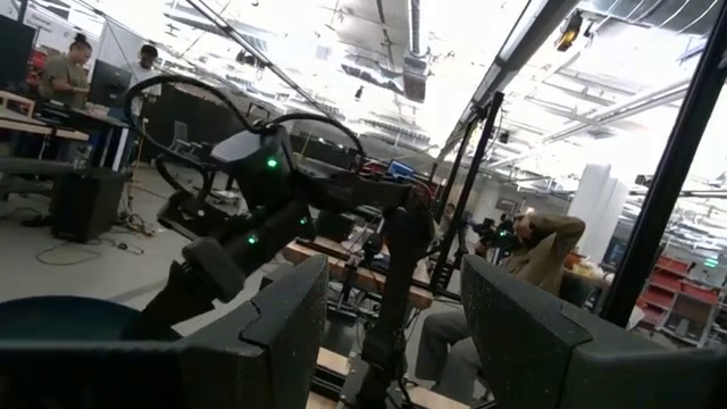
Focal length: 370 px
In three-dimensional space, how far apart are the spot at pixel x=394, y=81 and the spot at pixel x=214, y=278 in m?
5.66 meters.
What's the distance to the spot at pixel x=617, y=310 from the camera position in m?
0.66 meters.
Determine the distance from the spot at pixel x=114, y=148 to the spot at pixel x=22, y=251. Use m.
1.51 meters.
At what distance from the camera does the spot at pixel x=22, y=251 appear in m?
2.67 meters.
From where the camera is, is the spot at pixel x=394, y=81 the more distant one compared to the spot at pixel x=61, y=86? True or false?
True.
How far apart, point to point, are the spot at pixel x=617, y=310 and the spot at pixel x=61, y=86 in m?
4.71 meters.
From the camera, how far is the spot at pixel x=358, y=364 in m?
0.87 meters.
Estimate the distance from the camera to the spot at pixel x=114, y=148. Use m.
3.84 meters.
